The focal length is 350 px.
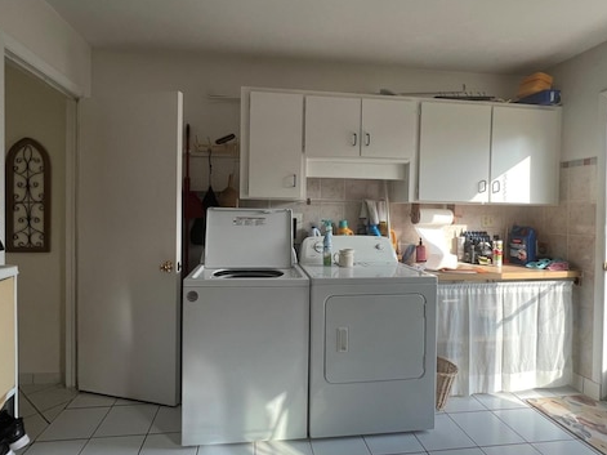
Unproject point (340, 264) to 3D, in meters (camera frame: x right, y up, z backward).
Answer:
(0.24, -0.24, -2.29)

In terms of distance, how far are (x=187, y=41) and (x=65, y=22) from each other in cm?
73

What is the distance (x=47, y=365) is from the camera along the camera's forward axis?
252cm

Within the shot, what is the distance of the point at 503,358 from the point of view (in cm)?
252

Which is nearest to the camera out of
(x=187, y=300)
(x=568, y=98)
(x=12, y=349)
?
(x=12, y=349)

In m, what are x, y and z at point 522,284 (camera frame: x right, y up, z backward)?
(1.51, -0.39, -2.50)

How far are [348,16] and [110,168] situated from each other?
1.74 meters

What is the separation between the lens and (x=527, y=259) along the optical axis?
109 inches

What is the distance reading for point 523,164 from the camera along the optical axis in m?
2.66

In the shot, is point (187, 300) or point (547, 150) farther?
point (547, 150)

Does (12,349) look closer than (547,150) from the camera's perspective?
Yes

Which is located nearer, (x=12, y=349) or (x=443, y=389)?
(x=12, y=349)

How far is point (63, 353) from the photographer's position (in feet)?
8.20

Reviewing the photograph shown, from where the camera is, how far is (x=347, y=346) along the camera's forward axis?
195 cm

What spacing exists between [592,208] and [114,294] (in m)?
3.26

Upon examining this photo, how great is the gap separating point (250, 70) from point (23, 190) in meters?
1.85

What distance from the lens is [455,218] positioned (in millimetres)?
2897

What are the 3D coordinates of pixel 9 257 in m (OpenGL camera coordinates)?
(-2.13, -0.21, -2.48)

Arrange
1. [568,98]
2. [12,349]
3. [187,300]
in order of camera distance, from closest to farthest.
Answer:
[12,349] < [187,300] < [568,98]

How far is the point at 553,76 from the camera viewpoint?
277 cm

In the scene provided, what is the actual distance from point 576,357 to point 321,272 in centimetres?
205

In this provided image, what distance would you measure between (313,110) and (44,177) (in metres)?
1.98

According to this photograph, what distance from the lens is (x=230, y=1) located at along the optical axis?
189 cm
